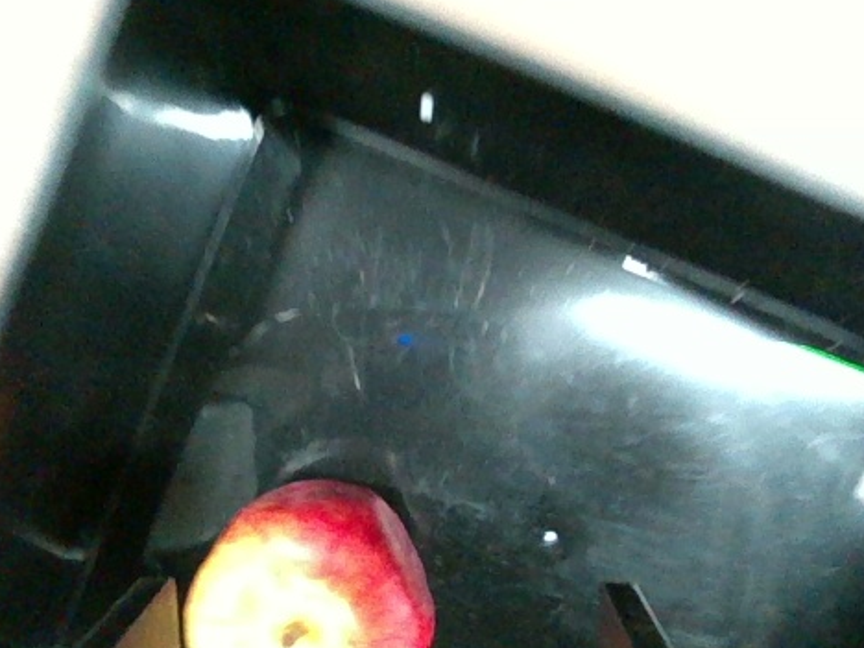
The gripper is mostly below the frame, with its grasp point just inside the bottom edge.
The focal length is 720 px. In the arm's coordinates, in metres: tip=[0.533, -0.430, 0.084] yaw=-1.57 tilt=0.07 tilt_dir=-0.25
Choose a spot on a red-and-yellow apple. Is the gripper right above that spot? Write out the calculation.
Red-and-yellow apple: pixel (307, 612)
Going straight down, the gripper lands at: (392, 582)
Gap right in the image ≈ -0.022 m
Gap up in the image ≈ -0.006 m
Image right, in the arm's axes = (cos(yaw), sin(yaw)) = (cos(-1.57), sin(-1.57)) = (0.001, -1.000)
Image up, in the arm's axes = (-sin(yaw), cos(yaw)) = (1.000, 0.001)
Move = gap right × image right + gap up × image up = -0.022 × (0.001, -1.000) + (-0.006) × (1.000, 0.001) = (-0.006, 0.022) m
Goal = tip + move = (0.533, -0.430) + (-0.006, 0.022) = (0.527, -0.408) m
Distance to move = √((-0.006)² + 0.022²) = 0.023 m
Lined up (within 0.02 m)? 0.023 ≥ 0.02, so no
